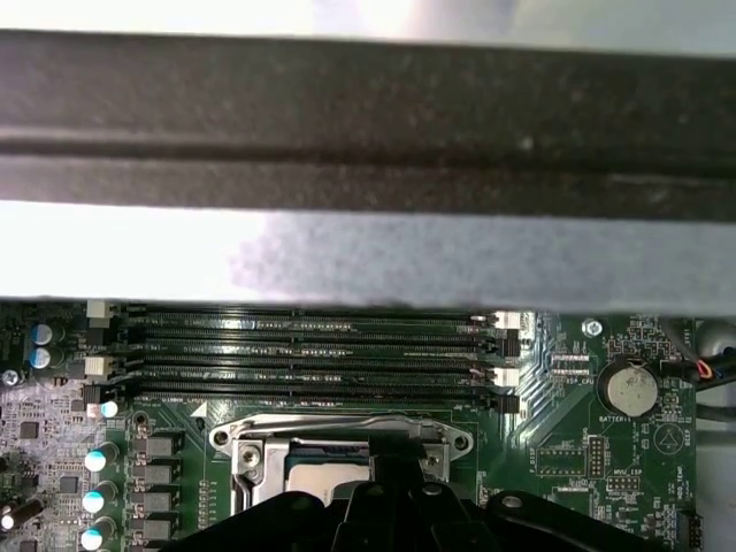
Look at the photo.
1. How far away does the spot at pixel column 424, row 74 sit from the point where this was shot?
31 mm
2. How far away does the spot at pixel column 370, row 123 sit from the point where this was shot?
31 mm
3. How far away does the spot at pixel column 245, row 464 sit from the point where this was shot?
171 mm
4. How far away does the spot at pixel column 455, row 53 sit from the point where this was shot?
31 mm
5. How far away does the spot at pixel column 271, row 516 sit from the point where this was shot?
93 mm
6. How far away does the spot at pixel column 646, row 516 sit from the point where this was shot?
180 mm
